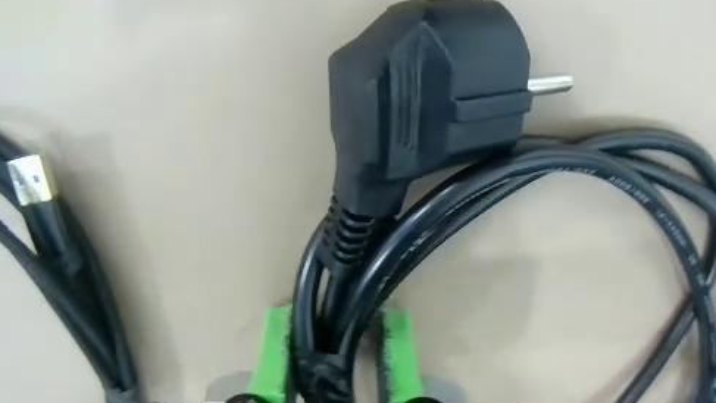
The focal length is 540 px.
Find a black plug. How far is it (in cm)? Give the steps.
Location: (422, 108)
Edge pixels: (353, 40), (446, 165)
Apparent span = sqrt((446 - 353)^2 + (165 - 40)^2) = 156 px
True span: about 3.3 cm
Depth = focal length * true span / apparent span = 540 * 3.3 / 156 = 11.4 cm
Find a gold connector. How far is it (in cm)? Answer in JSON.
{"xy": [34, 183], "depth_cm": 11.1}
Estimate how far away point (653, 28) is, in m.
0.139
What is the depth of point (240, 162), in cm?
13.2
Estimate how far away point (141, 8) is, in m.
0.114
